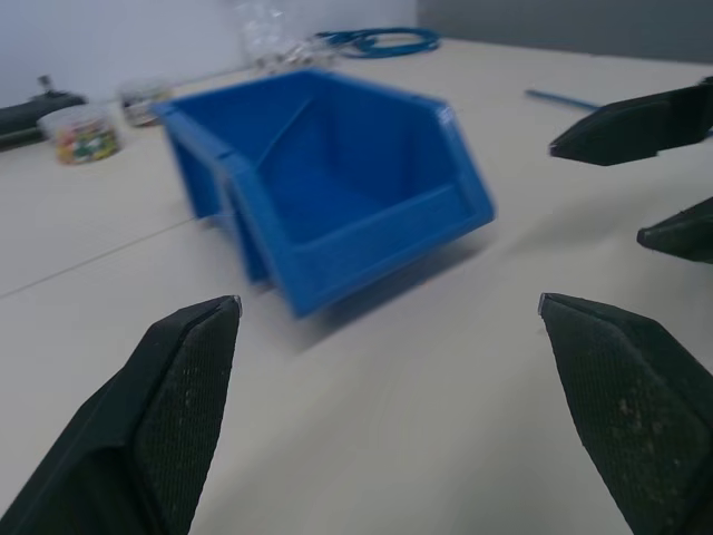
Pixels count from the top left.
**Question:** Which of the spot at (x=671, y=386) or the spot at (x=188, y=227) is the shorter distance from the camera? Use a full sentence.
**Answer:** In this photo, of the spot at (x=671, y=386) and the spot at (x=188, y=227), the one closer to the camera is the spot at (x=671, y=386).

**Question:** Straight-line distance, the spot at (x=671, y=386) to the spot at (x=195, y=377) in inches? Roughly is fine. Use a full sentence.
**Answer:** The spot at (x=671, y=386) and the spot at (x=195, y=377) are 3 inches apart.

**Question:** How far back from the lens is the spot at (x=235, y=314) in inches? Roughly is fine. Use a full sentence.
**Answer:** The distance from the camera to the spot at (x=235, y=314) comes out to 4 inches.

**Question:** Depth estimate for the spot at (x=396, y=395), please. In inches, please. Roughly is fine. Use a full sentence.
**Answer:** From the viewpoint of this photo, the spot at (x=396, y=395) is 7 inches away.

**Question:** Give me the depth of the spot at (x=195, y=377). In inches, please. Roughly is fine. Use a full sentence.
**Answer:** The distance between the lens and the spot at (x=195, y=377) is 3 inches.

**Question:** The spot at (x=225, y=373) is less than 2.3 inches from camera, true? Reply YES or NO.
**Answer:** NO

